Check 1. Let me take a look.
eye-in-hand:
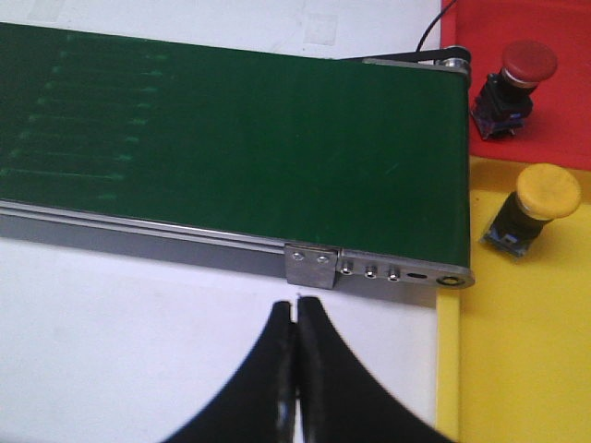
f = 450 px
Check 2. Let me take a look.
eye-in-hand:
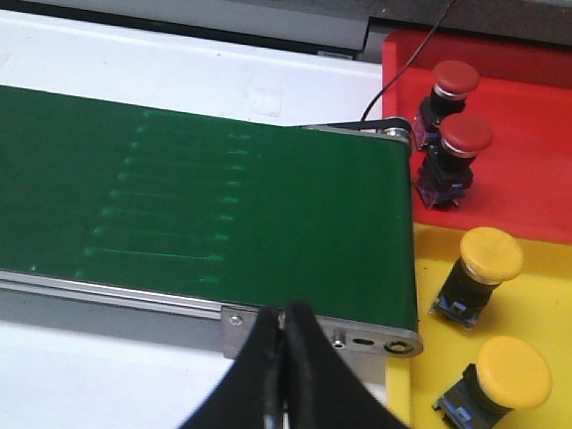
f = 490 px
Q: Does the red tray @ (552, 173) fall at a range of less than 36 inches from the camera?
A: yes
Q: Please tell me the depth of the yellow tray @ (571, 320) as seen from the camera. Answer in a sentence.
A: The yellow tray @ (571, 320) sits about 14.0 inches away.
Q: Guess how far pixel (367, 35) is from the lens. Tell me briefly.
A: Estimated at 20.3 inches.
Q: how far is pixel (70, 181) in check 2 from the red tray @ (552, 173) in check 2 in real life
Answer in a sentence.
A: It's about 15.7 inches.
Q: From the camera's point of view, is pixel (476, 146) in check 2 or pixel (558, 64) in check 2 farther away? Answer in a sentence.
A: Pixel (558, 64) in check 2 lies farther out.
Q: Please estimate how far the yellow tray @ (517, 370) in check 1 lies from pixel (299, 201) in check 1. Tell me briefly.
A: 7.2 inches or so.
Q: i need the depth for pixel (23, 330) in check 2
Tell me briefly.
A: About 12.8 inches from the camera.
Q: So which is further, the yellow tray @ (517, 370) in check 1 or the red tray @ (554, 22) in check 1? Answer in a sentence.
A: The red tray is the farther one.
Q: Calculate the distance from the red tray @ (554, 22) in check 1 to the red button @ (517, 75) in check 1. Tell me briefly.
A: Approximately 7.2 inches.
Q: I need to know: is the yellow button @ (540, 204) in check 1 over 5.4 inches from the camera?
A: yes
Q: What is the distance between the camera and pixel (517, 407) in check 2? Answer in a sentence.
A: It's roughly 9.5 inches from the lens.
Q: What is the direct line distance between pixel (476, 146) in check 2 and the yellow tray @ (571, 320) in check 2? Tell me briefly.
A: About 5.6 inches.
